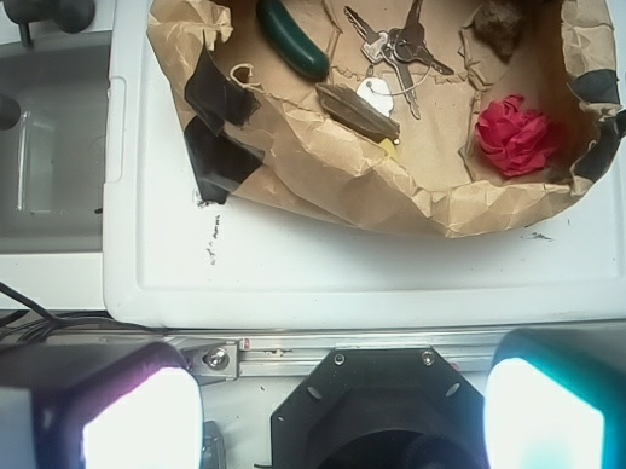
How wide do my fingers need to spread to hold the pickle?
1. 1.3 cm
2. 2.3 cm
2. 2.3 cm
From end to end, how long is the pickle?
1. 7.5 cm
2. 2.2 cm
3. 3.3 cm
4. 5.0 cm
1. 7.5 cm
How far does the camera sit from the pickle?
1. 18.7 cm
2. 27.8 cm
3. 12.6 cm
4. 8.5 cm
2. 27.8 cm
Can you tell how far the keys is from the camera?
1. 65.1 cm
2. 13.5 cm
3. 29.6 cm
4. 142.8 cm
3. 29.6 cm
